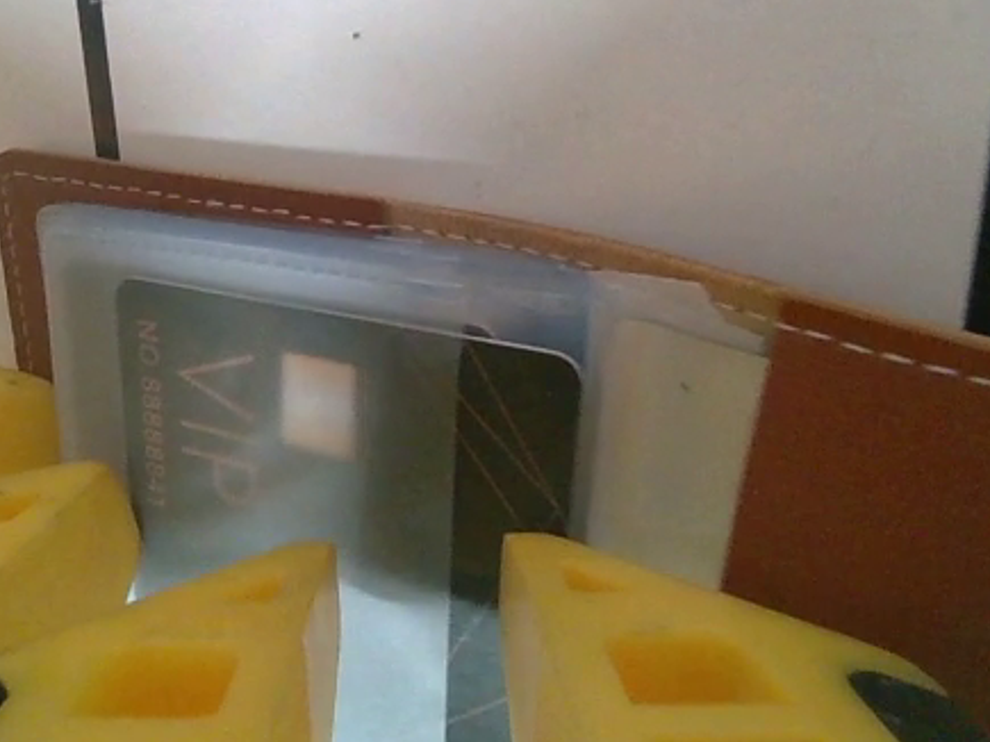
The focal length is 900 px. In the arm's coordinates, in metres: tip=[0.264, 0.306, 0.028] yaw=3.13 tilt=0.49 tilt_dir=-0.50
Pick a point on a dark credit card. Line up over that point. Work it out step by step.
Dark credit card: at (356, 417)
Going straight down, the gripper lands at: (445, 553)
Error right in the picture ≈ -0.011 m
Error up in the picture ≈ 0.015 m
Picture right, in the arm's axes = (cos(yaw), sin(yaw)) = (cos(3.13), sin(3.13)) = (-1.000, 0.012)
Picture up, in the arm's axes = (-sin(yaw), cos(yaw)) = (-0.012, -1.000)
Move = error right × picture right + error up × picture up = -0.011 × (-1.000, 0.012) + 0.015 × (-0.012, -1.000) = (0.011, -0.015) m
Goal = tip + move = (0.264, 0.306) + (0.011, -0.015) = (0.275, 0.291) m
Length of the move = √(0.011² + (-0.015)²) = 0.019 m
Lined up before the move (within 0.02 m)? 0.019 < 0.02, so yes
